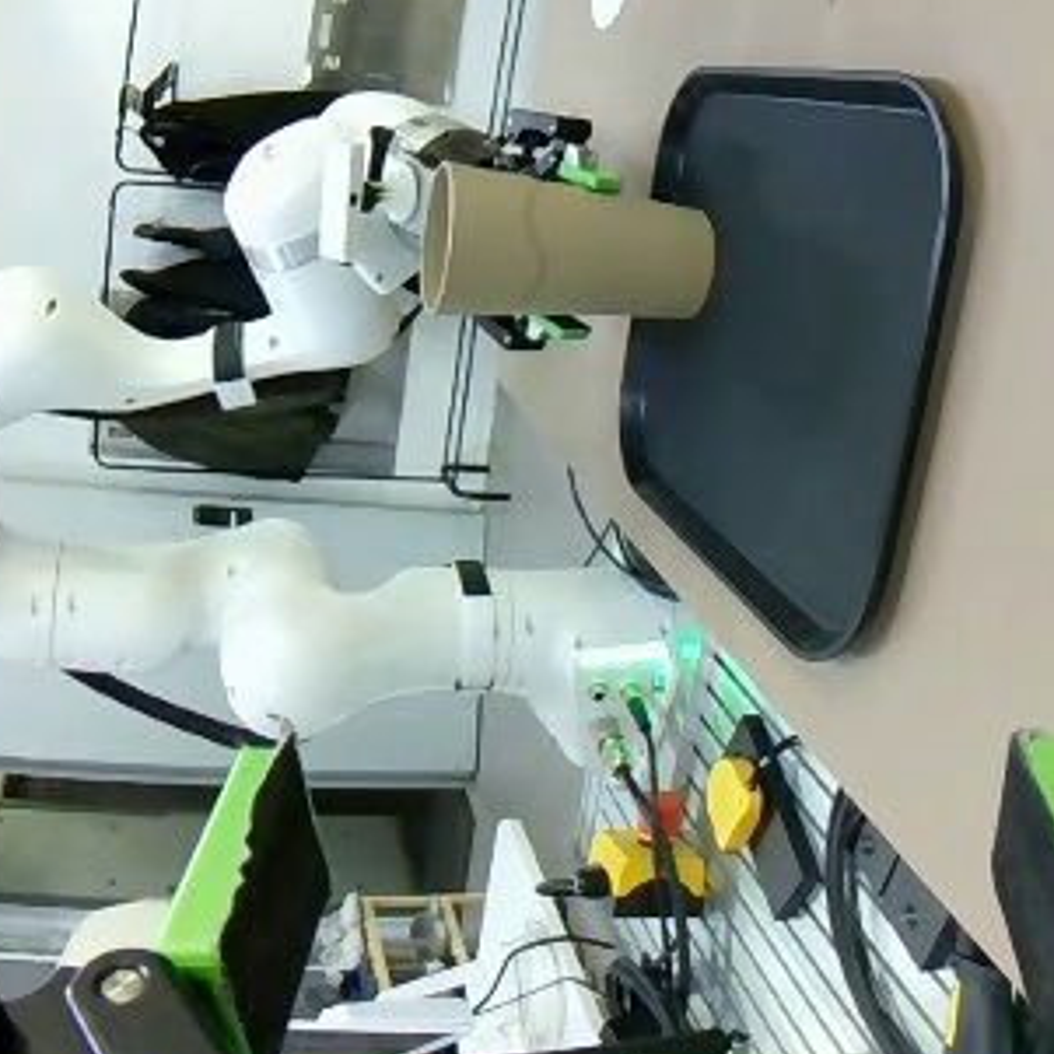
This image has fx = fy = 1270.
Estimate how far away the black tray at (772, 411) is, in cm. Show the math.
Physical size ≈ 26.3 cm
Edges: (741, 592), (827, 74)
Size in the image = √((827 − 741)² + (592 − 74)²) = 525 px
Depth = focal length × physical size ÷ size in the image = 1270 × 26.3 ÷ 525 = 63.6 cm
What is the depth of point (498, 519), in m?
4.564
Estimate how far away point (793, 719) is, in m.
0.597
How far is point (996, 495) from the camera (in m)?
0.464
